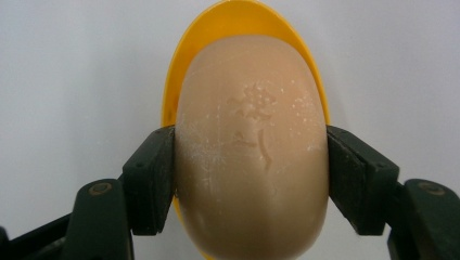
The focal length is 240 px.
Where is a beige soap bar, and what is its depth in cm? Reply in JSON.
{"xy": [251, 141], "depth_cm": 7.1}
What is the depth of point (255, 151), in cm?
7.1
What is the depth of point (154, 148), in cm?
7.6
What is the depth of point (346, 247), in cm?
15.3
